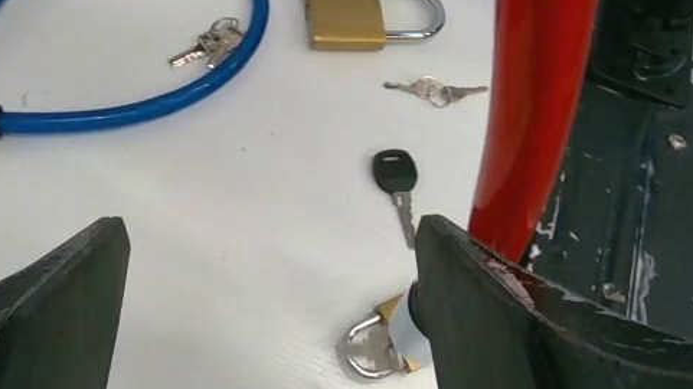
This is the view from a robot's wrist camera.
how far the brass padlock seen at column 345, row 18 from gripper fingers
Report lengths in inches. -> Around 11.7 inches.
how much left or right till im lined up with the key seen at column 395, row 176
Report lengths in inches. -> Right 2.8 inches.
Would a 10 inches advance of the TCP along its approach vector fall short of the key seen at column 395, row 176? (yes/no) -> No.
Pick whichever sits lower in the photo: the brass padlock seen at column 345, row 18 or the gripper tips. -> The gripper tips.
